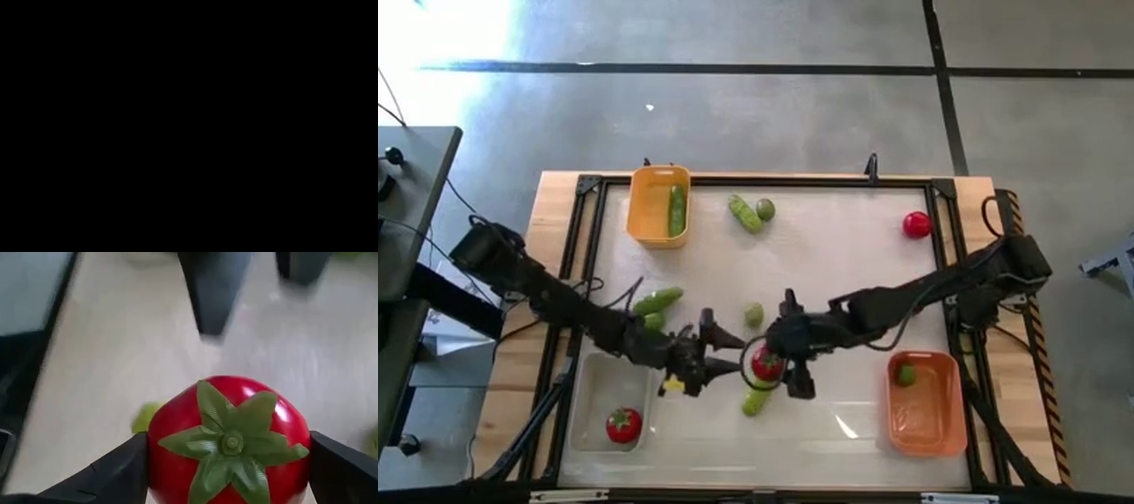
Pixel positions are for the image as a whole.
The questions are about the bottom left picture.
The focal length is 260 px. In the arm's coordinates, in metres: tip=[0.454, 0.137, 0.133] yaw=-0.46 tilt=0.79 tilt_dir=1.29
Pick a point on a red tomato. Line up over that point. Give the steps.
Red tomato: at (223, 457)
Where the gripper would land: (233, 443)
Gap right in the picture ≈ -0.002 m
Gap up in the picture ≈ -0.010 m
Picture right, in the arm's axes = (cos(yaw), sin(yaw)) = (cos(-0.46), sin(-0.46)) = (0.896, -0.444)
Picture up, in the arm's axes = (-sin(yaw), cos(yaw)) = (0.444, 0.896)
Move = gap right · picture right + gap up · picture up = -0.002 · (0.896, -0.444) + (-0.010) · (0.444, 0.896) = (-0.006, -0.008) m
Target = tip + move = (0.454, 0.137) + (-0.006, -0.008) = (0.448, 0.129) m
Distance to move = √((-0.006)² + (-0.008)²) = 0.010 m
Lined up before the move (within 0.02 m)? 0.010 < 0.02, so yes
